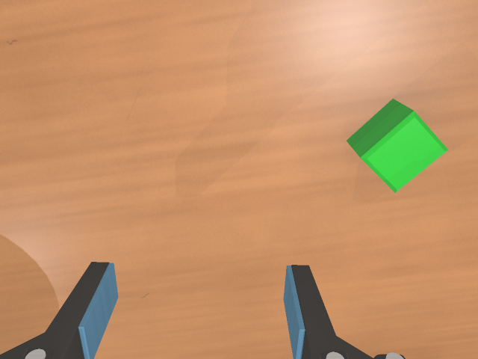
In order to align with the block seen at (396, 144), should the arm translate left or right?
Right.
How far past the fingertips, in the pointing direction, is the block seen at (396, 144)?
0.8 cm.
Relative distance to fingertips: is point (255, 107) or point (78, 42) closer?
Point (255, 107).
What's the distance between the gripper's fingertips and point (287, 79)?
7.8 cm.
